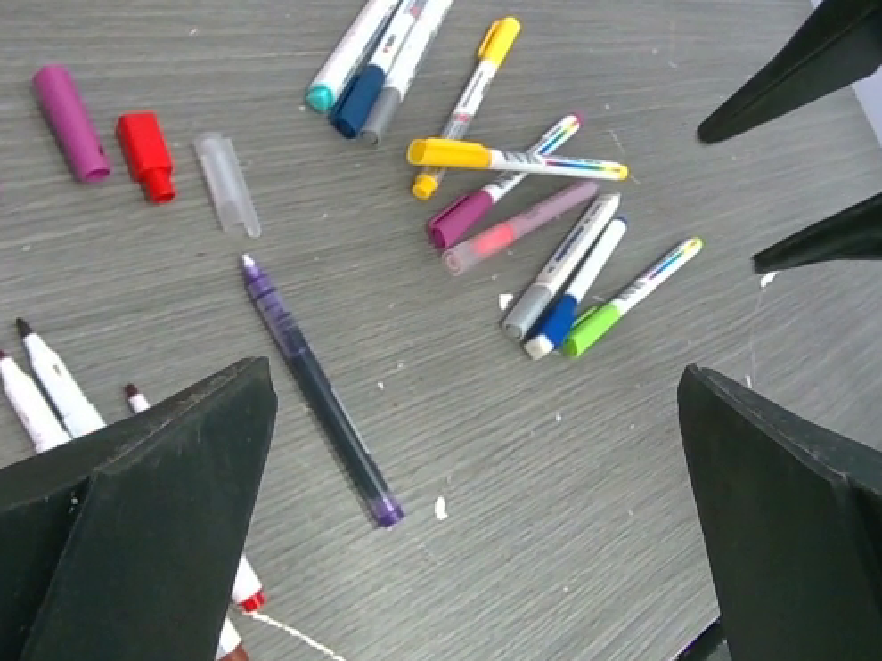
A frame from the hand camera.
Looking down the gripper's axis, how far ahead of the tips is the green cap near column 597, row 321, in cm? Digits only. 13.9
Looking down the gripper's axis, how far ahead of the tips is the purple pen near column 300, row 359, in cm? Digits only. 7.3
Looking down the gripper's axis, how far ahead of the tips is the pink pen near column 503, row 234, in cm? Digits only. 16.2
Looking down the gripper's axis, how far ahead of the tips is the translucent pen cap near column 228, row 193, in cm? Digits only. 12.4
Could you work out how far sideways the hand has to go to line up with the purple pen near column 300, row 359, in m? left 0.070
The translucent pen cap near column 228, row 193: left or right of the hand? left
